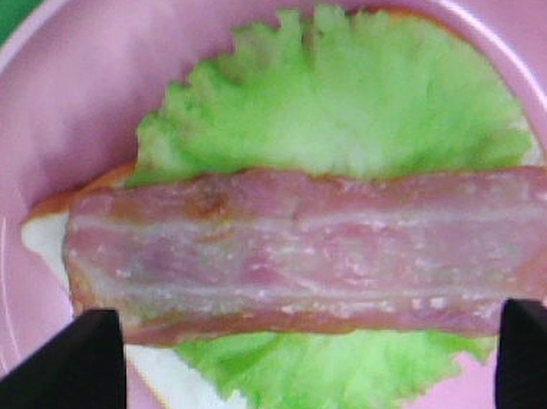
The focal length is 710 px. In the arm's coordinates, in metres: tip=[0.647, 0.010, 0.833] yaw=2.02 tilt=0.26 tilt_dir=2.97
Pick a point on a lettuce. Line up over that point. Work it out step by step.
Lettuce: at (369, 92)
Spot straight below the gripper: (263, 249)
Gap right in the image ≈ 0.028 m
Gap up in the image ≈ 0.041 m
Image right, in the arm's axes = (cos(yaw), sin(yaw)) = (cos(2.02), sin(2.02)) = (-0.434, 0.901)
Image up, in the arm's axes = (-sin(yaw), cos(yaw)) = (-0.901, -0.434)
Move = gap right · image right + gap up · image up = 0.028 · (-0.434, 0.901) + 0.041 · (-0.901, -0.434) = (-0.049, 0.007) m
New position = tip + move = (0.647, 0.010) + (-0.049, 0.007) = (0.598, 0.017) m
Distance to move = √((-0.049)² + 0.007²) = 0.049 m
Lined up already (within 0.02 m)? 0.049 ≥ 0.02, so no
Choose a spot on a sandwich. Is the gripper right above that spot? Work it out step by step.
Sandwich: at (325, 221)
Spot straight below the gripper: (263, 249)
Gap right in the image ≈ 0.016 m
Gap up in the image ≈ 0.008 m
Image right, in the arm's axes = (cos(yaw), sin(yaw)) = (cos(2.02), sin(2.02)) = (-0.434, 0.901)
Image up, in the arm's axes = (-sin(yaw), cos(yaw)) = (-0.901, -0.434)
Move = gap right · image right + gap up · image up = 0.016 · (-0.434, 0.901) + 0.008 · (-0.901, -0.434) = (-0.014, 0.011) m
New position = tip + move = (0.647, 0.010) + (-0.014, 0.011) = (0.633, 0.021) m
Distance to move = √((-0.014)² + 0.011²) = 0.018 m
Lined up (within 0.02 m)? 0.018 < 0.02, so yes
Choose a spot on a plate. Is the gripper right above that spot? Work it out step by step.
Plate: at (53, 109)
Spot straight below the gripper: (263, 249)
Gap right in the image ≈ -0.055 m
Gap up in the image ≈ 0.034 m
Image right, in the arm's axes = (cos(yaw), sin(yaw)) = (cos(2.02), sin(2.02)) = (-0.434, 0.901)
Image up, in the arm's axes = (-sin(yaw), cos(yaw)) = (-0.901, -0.434)
Move = gap right · image right + gap up · image up = -0.055 · (-0.434, 0.901) + 0.034 · (-0.901, -0.434) = (-0.007, -0.064) m
New position = tip + move = (0.647, 0.010) + (-0.007, -0.064) = (0.640, -0.054) m
Distance to move = √((-0.007)² + (-0.064)²) = 0.064 m
Lined up (within 0.02 m)? 0.064 ≥ 0.02, so no
